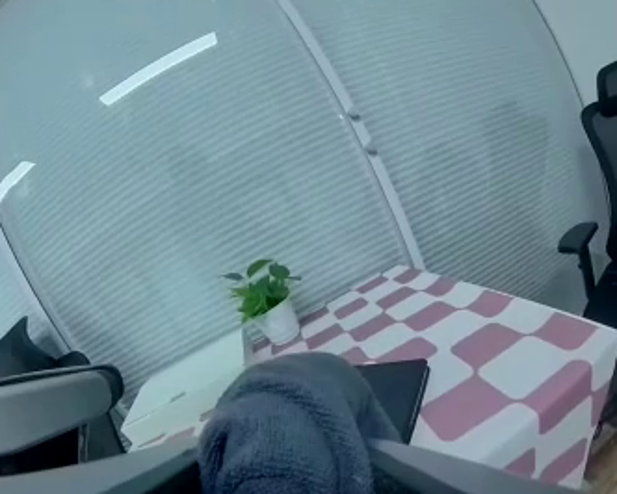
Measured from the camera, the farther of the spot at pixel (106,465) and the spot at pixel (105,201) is the spot at pixel (105,201).
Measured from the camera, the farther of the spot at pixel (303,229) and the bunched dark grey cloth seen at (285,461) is the spot at pixel (303,229).
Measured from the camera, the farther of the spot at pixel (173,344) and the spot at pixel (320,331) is the spot at pixel (173,344).
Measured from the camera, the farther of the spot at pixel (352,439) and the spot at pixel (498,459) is the spot at pixel (498,459).
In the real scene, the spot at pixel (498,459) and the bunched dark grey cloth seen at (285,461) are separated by 26.5 centimeters, point to point.
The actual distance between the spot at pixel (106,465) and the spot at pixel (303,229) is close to 75.3 centimeters.
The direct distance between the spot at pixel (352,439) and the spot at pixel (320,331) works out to 56.1 centimeters.
